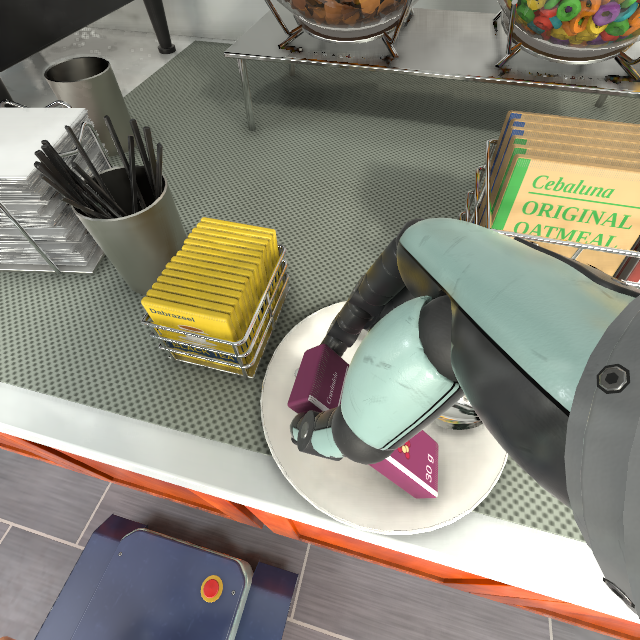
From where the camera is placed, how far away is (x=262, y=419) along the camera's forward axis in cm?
25.1

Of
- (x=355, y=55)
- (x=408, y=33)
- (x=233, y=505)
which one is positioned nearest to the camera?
(x=355, y=55)

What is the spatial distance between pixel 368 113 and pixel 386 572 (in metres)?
1.07

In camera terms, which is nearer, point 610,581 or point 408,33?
point 610,581

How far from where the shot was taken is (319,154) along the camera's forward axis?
1.544 ft

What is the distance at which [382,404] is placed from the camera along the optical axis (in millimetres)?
97

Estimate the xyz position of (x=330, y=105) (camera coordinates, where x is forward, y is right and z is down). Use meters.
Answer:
(0.549, 0.016, -0.327)

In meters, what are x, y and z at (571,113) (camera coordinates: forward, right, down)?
(0.530, 0.369, -0.303)

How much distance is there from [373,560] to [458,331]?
36.21 inches

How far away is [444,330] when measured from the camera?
0.08 metres

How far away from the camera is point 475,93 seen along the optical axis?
0.57 metres

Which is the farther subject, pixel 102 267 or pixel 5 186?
pixel 102 267

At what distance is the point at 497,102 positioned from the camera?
0.55 m

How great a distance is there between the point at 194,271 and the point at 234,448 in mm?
127

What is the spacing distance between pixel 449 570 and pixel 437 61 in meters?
0.77

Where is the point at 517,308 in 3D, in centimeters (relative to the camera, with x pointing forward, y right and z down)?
(6.8, 3.7, -0.2)

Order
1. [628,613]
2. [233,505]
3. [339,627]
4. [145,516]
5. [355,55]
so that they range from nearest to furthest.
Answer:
[628,613] → [355,55] → [233,505] → [339,627] → [145,516]

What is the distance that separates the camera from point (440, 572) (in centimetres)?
71.0

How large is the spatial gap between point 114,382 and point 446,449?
25.3cm

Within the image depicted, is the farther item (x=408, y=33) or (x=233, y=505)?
(x=233, y=505)

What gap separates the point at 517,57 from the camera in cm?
40.9

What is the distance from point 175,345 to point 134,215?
100 mm

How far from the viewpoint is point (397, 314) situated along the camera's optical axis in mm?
95
